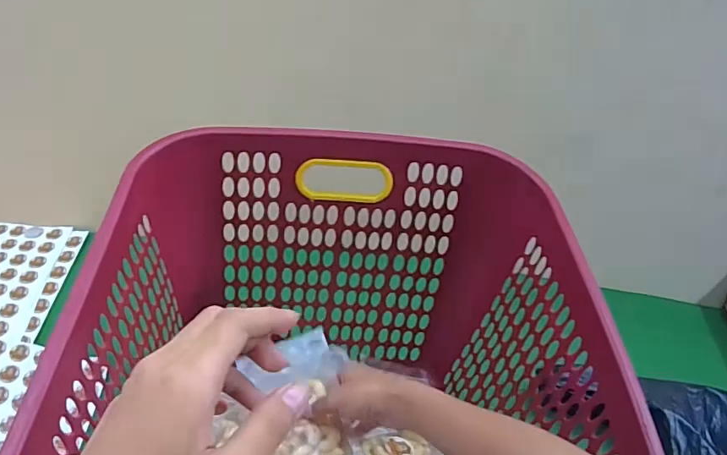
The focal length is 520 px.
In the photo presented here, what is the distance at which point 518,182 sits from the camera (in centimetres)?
52.1

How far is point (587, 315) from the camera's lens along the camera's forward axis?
16.41 inches

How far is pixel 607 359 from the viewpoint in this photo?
1.230 ft

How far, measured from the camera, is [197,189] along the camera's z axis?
1.694 feet

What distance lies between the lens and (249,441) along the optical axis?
0.18 meters

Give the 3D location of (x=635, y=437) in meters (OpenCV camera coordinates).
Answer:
(0.210, 0.139, 0.320)

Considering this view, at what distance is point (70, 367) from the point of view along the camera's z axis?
11.66 inches

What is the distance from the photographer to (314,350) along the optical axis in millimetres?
527

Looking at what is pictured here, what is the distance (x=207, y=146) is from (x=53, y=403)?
312 mm

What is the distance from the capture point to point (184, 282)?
21.12 inches

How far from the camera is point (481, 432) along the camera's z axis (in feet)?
1.07

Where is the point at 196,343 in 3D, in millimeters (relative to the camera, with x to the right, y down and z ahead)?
(-63, 45, 188)

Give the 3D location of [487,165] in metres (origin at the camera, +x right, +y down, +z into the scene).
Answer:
(0.134, -0.065, 0.539)
